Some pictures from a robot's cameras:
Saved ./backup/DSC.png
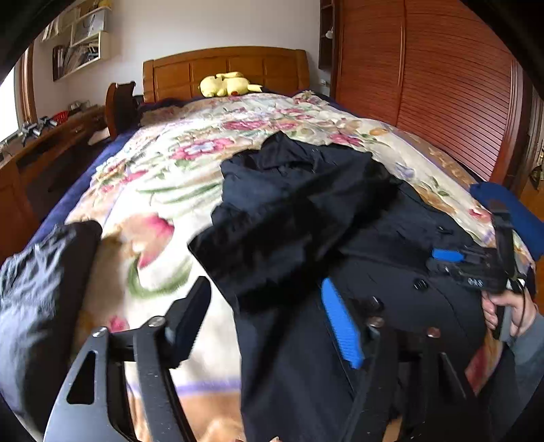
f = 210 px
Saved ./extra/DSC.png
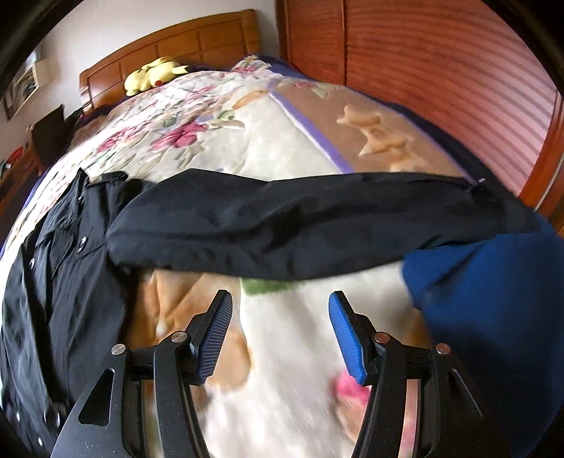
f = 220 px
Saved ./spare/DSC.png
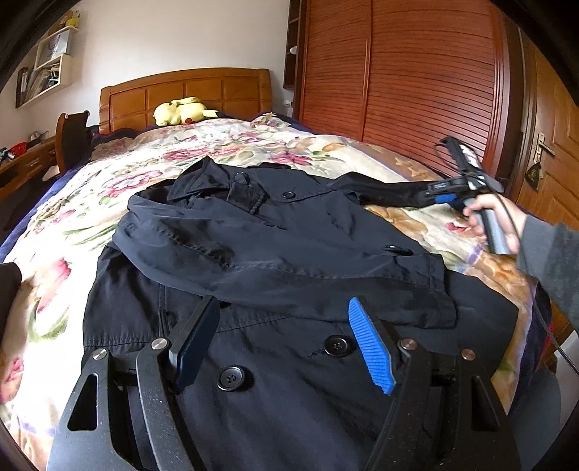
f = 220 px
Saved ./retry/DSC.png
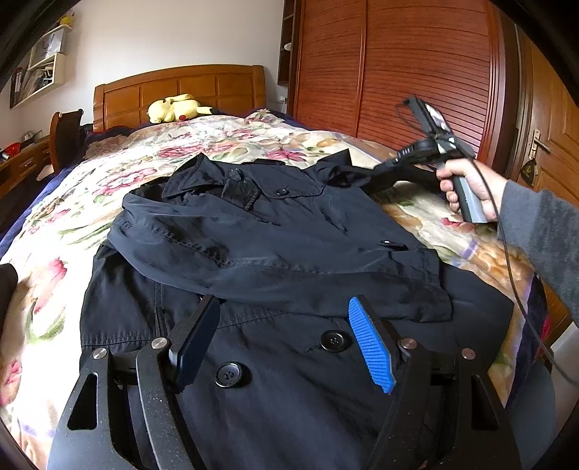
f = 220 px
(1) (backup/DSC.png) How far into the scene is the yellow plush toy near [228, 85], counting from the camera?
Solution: Roughly 121.5 cm.
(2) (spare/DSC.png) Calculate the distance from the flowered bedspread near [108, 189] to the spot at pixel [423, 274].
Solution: Roughly 74.1 cm.
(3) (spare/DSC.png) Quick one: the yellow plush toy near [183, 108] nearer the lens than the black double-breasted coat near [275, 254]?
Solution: No.
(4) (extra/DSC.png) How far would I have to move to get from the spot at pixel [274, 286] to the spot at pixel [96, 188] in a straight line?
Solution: Roughly 34.7 cm.
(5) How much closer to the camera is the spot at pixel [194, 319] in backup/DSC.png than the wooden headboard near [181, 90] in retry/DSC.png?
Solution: 112.8 cm.
